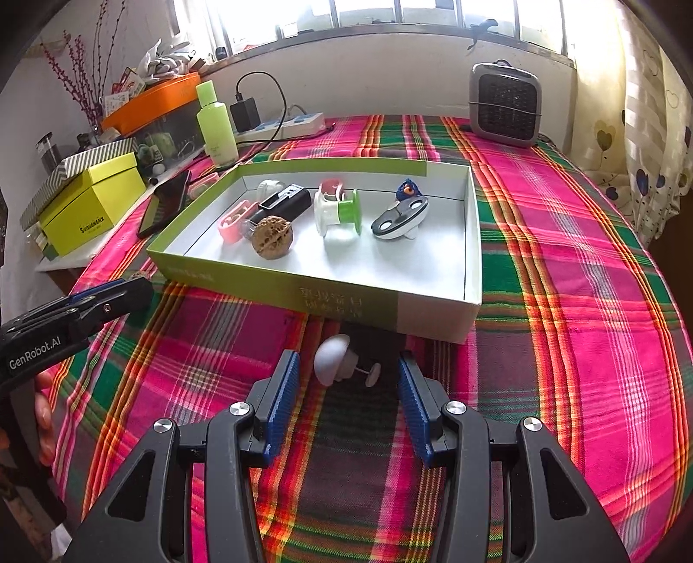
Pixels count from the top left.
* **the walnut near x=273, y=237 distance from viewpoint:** 177 mm.
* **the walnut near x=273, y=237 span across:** 28 mm.
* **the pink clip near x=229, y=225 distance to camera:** 205 mm.
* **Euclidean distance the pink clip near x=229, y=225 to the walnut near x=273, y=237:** 58 mm.
